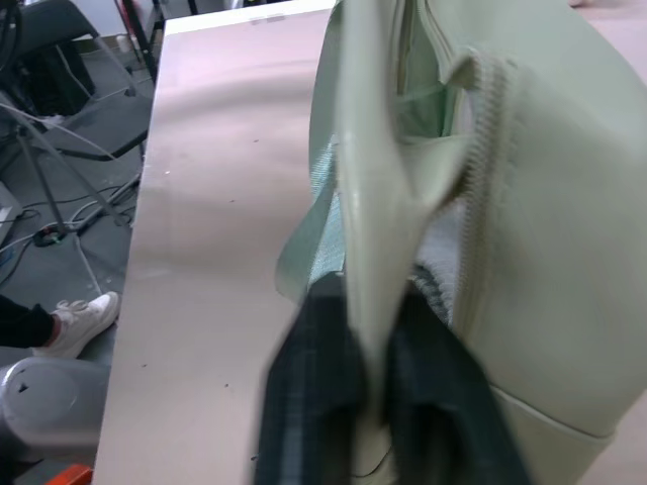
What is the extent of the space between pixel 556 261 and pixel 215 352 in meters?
0.187

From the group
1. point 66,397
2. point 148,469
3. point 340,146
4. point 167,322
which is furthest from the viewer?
point 66,397

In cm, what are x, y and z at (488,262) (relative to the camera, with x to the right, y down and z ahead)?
(3.6, 0.4, 8.4)

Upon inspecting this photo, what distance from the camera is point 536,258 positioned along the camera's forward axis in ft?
0.264

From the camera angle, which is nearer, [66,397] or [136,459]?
[136,459]

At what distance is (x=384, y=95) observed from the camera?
83mm

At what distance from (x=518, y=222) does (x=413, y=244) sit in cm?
2.5

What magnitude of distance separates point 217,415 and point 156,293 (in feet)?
0.326

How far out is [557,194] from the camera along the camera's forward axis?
0.255 ft

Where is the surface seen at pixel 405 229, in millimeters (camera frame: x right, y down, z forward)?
(15, -2, 69)

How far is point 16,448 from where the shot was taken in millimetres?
315

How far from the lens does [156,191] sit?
34.3 centimetres

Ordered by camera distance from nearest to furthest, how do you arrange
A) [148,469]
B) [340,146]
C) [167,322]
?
[340,146] → [148,469] → [167,322]

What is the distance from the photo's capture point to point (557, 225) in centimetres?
7.8

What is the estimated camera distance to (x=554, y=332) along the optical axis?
0.083 meters

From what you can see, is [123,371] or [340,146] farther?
[123,371]

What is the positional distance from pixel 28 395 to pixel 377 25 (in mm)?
383

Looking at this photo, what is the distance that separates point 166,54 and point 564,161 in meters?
0.649

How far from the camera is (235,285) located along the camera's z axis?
258mm

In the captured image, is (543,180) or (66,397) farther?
(66,397)

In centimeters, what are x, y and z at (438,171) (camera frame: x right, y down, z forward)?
(2.2, -1.3, 7.3)

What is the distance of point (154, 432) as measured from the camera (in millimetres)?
195
